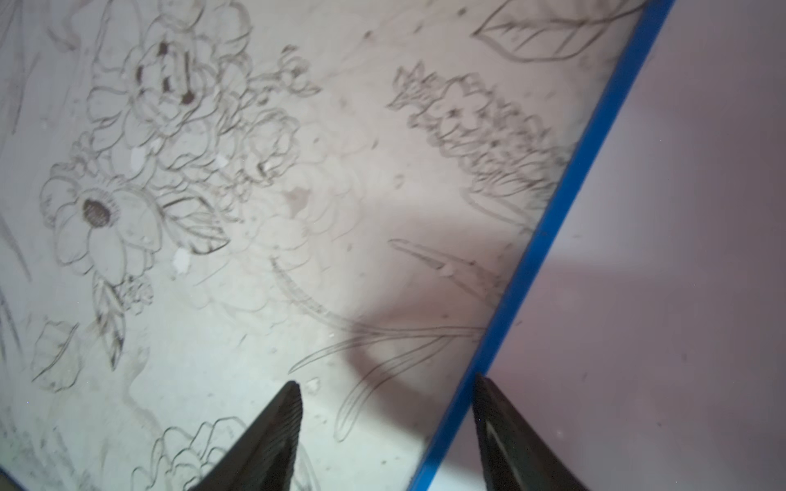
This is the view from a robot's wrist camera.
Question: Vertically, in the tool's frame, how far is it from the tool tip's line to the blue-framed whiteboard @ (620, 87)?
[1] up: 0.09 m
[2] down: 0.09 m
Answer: [1] up: 0.09 m

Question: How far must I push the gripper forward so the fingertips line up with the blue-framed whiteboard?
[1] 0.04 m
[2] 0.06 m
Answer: [1] 0.04 m

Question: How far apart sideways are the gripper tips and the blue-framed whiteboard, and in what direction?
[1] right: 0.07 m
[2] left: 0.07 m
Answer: [1] right: 0.07 m

